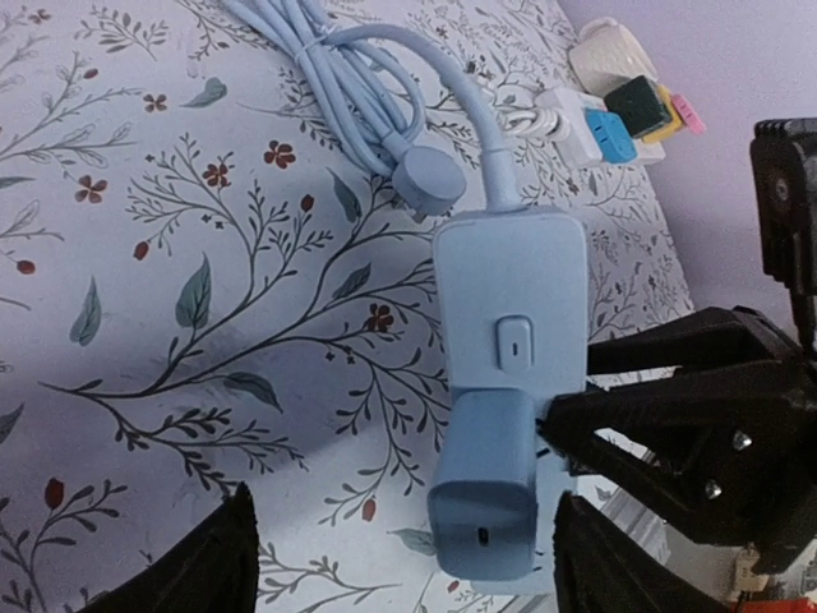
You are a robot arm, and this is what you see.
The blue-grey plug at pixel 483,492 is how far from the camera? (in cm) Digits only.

9.5

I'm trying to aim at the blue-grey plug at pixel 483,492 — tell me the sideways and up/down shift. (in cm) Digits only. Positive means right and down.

1.8, -0.6

